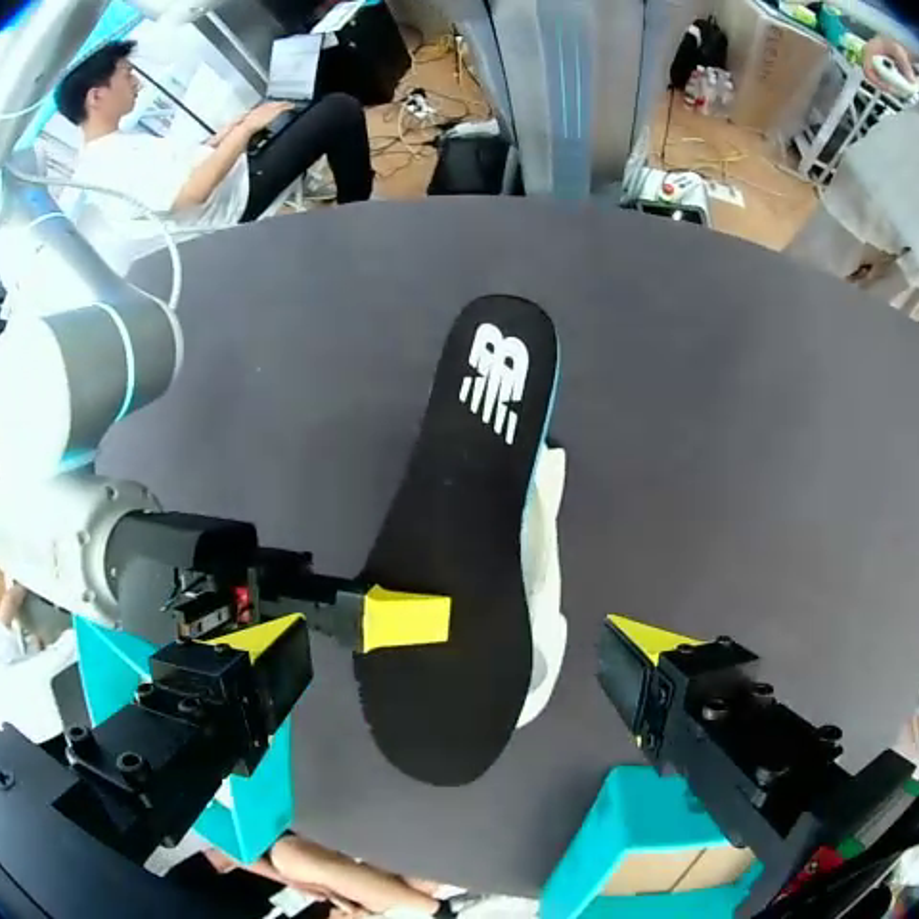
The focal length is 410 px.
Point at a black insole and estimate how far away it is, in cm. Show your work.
Pixel: (441, 703)
Edge pixels: (379, 532), (520, 544)
Size in pixels = √((520 - 379)² + (544 - 532)²) = 142 px
Actual size ≈ 6.5 cm
Distance = focal length · actual size / size in pixels = 410 · 6.5 / 142 = 18.8 cm
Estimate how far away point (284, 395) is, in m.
0.463
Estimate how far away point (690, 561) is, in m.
0.352
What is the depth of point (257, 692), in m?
0.073
